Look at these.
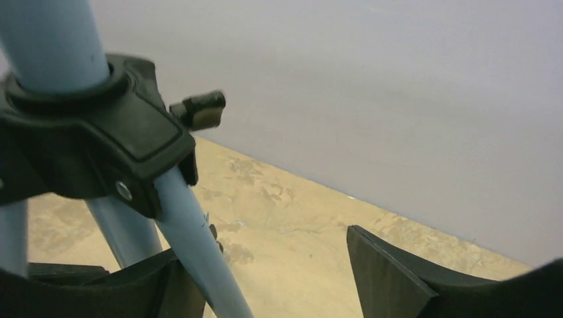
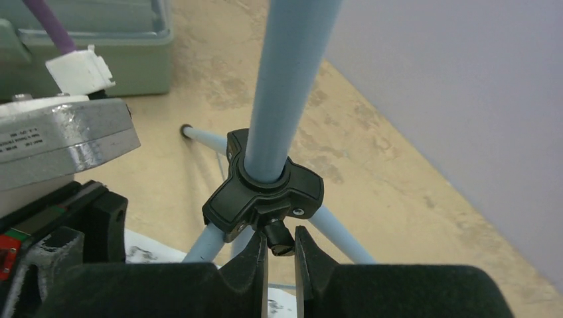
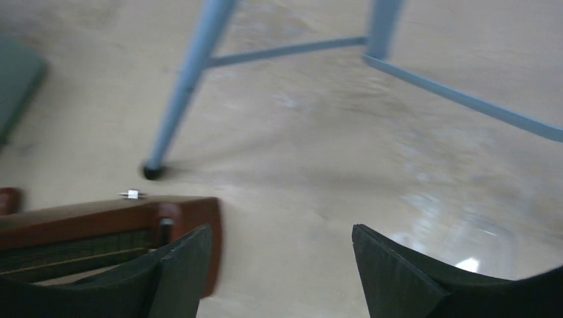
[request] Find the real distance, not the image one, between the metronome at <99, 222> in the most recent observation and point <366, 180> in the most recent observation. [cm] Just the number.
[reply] 21
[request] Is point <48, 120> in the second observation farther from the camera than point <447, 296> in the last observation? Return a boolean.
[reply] true
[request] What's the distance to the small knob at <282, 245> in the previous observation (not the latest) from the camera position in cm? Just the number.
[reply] 13
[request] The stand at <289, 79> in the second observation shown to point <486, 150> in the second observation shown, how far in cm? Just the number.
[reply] 47
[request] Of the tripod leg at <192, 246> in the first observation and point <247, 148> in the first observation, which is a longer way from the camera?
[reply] point <247, 148> in the first observation
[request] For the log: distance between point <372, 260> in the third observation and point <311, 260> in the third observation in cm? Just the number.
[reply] 15
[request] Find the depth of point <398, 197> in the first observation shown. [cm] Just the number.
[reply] 46
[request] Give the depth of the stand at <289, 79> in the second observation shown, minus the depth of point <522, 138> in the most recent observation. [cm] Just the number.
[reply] -15
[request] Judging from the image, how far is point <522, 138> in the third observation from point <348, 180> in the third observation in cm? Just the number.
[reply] 15
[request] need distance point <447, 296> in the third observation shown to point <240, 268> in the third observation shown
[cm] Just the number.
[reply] 23
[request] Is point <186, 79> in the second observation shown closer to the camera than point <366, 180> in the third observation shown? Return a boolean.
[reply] false
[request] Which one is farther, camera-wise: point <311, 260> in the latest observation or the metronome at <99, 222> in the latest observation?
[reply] point <311, 260> in the latest observation
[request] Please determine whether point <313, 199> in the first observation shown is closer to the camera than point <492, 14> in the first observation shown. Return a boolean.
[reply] false
